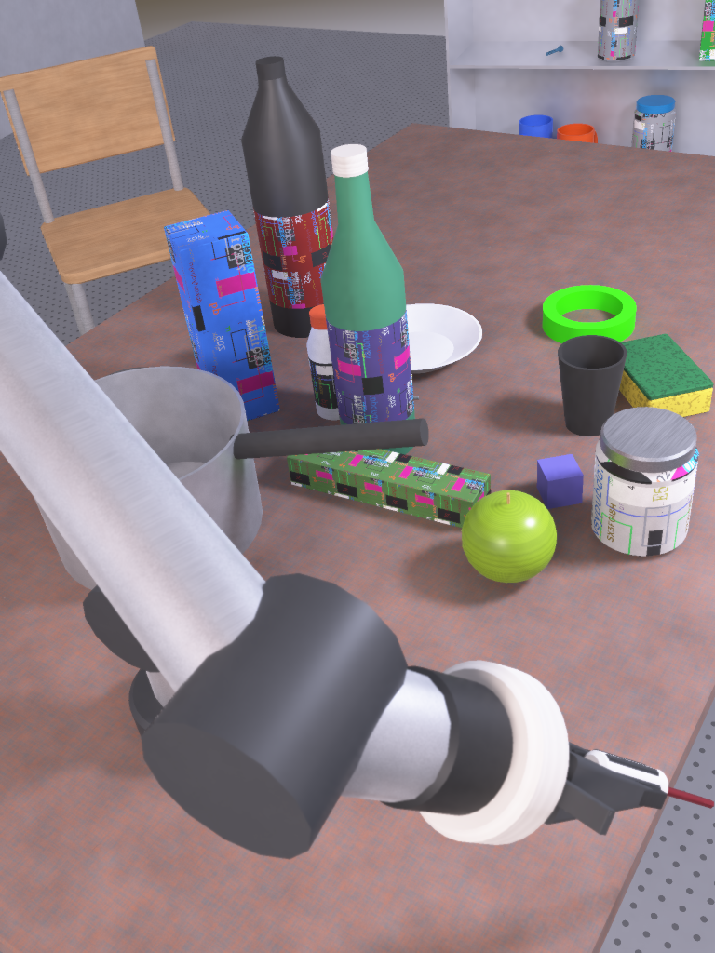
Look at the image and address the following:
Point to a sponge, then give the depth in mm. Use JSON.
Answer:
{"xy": [664, 377], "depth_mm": 965}

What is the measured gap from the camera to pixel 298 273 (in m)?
1.120

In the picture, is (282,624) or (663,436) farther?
(663,436)

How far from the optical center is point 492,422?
99.4 centimetres

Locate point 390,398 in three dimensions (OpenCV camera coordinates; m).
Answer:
(0.032, -0.074, 0.918)

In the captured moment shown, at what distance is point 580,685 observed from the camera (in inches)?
28.34

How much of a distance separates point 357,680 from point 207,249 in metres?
0.649

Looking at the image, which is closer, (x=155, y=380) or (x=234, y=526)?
(x=234, y=526)

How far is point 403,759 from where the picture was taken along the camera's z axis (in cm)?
38.2

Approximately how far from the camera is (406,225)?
1.402 metres

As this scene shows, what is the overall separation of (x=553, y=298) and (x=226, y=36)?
18.647 ft

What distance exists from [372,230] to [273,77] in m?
0.289

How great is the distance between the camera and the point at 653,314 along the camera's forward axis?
1134 mm

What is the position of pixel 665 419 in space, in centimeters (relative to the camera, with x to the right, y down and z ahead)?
(25.4, -4.7, 79.3)

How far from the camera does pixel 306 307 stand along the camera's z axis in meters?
1.148

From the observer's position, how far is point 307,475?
0.927 meters

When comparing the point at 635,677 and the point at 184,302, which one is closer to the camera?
the point at 635,677

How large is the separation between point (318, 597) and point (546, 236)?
1.064 meters
